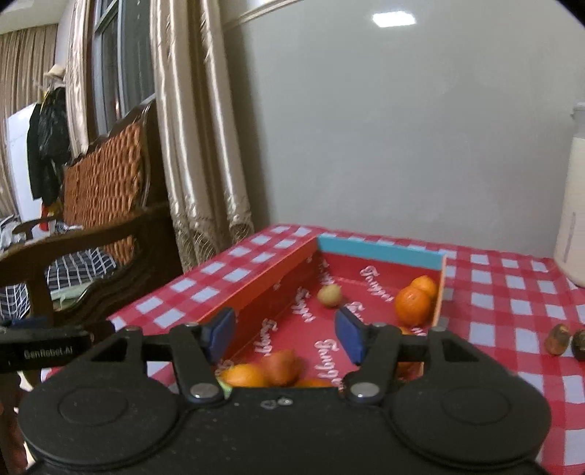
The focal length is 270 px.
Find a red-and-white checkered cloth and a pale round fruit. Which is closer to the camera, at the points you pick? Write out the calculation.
Red-and-white checkered cloth: at (502, 300), depth ≈ 24.8 cm
Pale round fruit: at (329, 296), depth ≈ 28.6 cm
Compare the depths: 24.8 < 28.6
Closer: red-and-white checkered cloth
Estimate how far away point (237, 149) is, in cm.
59.1
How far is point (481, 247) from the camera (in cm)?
41.3
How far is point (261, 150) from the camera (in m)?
0.628
